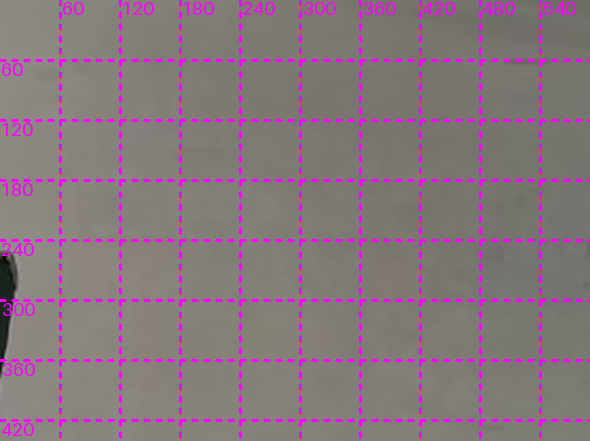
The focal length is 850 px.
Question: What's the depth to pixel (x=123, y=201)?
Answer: 0.294 m

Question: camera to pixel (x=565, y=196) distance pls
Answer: 0.323 m

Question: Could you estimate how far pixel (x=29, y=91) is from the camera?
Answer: 0.343 m

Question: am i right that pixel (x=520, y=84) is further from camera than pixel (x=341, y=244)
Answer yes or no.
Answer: yes

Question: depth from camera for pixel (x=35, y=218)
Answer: 0.282 m

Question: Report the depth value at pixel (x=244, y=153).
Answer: 0.324 m

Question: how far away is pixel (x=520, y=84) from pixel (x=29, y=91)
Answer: 0.212 m

